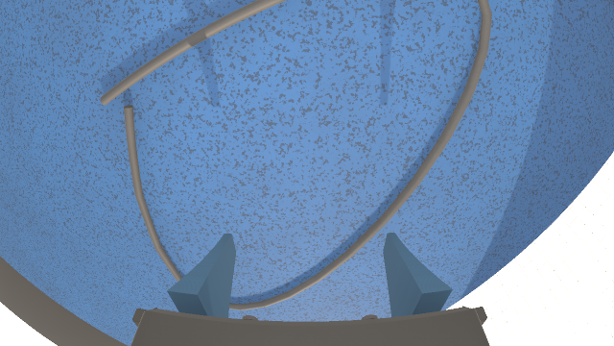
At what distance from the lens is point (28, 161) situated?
0.434ft

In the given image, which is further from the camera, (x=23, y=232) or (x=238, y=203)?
(x=23, y=232)

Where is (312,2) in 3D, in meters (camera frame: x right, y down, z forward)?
(0.002, -0.066, 0.097)

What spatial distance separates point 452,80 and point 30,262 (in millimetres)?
399

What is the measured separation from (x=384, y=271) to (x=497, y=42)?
0.147 metres

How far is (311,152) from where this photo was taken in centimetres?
13.0

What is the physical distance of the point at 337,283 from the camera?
0.177 m

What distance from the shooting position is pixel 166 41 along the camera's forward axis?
0.104 metres

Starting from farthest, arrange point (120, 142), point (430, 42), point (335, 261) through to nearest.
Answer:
1. point (335, 261)
2. point (120, 142)
3. point (430, 42)

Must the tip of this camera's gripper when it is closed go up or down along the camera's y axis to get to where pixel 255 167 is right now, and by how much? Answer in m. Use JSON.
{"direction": "up", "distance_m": 0.033}

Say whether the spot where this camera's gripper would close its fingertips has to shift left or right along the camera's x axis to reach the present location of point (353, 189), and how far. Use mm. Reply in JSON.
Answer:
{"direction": "right", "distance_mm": 22}

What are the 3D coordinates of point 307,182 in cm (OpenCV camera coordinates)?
(0.0, 0.4, 13.8)

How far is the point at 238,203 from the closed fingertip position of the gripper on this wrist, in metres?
0.047

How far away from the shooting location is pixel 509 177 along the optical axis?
13.7 centimetres

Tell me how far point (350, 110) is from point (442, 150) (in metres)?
0.049

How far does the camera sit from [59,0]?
0.282 feet

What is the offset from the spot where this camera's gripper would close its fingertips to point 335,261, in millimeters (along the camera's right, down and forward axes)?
(16, 21, 41)

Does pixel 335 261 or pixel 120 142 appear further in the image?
pixel 335 261

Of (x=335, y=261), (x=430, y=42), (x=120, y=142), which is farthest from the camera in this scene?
(x=335, y=261)

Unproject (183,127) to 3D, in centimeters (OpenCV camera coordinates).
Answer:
(-5.8, -2.1, 12.4)

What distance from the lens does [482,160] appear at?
0.131 meters

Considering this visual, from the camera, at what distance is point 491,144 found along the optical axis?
0.416ft

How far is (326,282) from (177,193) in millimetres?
108

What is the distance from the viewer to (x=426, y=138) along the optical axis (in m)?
0.126

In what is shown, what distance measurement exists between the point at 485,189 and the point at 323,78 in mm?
110

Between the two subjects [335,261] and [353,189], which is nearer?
[353,189]
